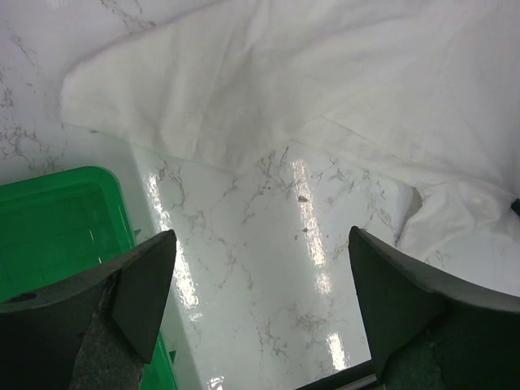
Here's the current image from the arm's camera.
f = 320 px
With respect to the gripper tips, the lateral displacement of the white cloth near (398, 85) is one hundred forty-seven millimetres right.
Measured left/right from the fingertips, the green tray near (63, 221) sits one hundred seventy-eight millimetres left.
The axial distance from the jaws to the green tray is eighty-two millimetres.
